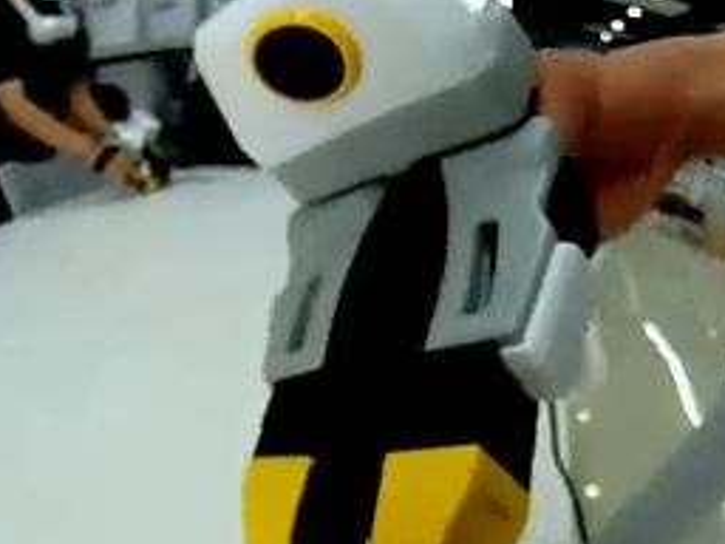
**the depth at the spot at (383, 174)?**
The depth is 16.4 cm.

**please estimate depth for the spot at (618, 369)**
Looks like 251.6 cm.

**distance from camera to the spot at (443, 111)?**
Estimated at 14.3 cm.

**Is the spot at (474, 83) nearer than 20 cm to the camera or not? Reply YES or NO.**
YES

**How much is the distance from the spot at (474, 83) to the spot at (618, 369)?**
Best guess: 266.9 cm.

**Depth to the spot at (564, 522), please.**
About 36.5 cm from the camera.

